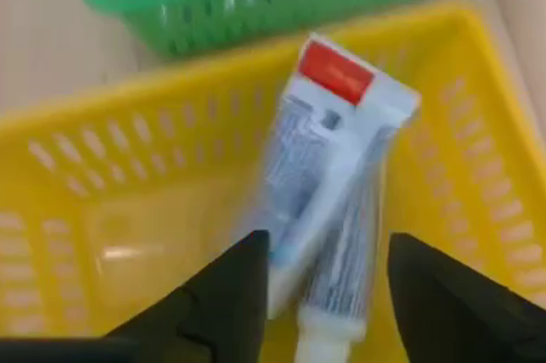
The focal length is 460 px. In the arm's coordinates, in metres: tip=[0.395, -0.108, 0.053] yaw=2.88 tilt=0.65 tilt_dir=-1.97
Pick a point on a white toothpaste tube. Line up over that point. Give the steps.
White toothpaste tube: pixel (337, 298)
Where the gripper would land: (316, 260)
Error right in the picture ≈ 0.006 m
Error up in the picture ≈ -0.012 m
Picture right, in the arm's axes = (cos(yaw), sin(yaw)) = (cos(2.88), sin(2.88)) = (-0.966, 0.259)
Picture up, in the arm's axes = (-sin(yaw), cos(yaw)) = (-0.259, -0.966)
Move = error right × picture right + error up × picture up = 0.006 × (-0.966, 0.259) + (-0.012) × (-0.259, -0.966) = (-0.003, 0.013) m
Target = tip + move = (0.395, -0.108) + (-0.003, 0.013) = (0.392, -0.095) m
Distance to move = √((-0.003)² + 0.013²) = 0.013 m
Lined up to begin with (within 0.02 m)? 0.013 < 0.02, so yes
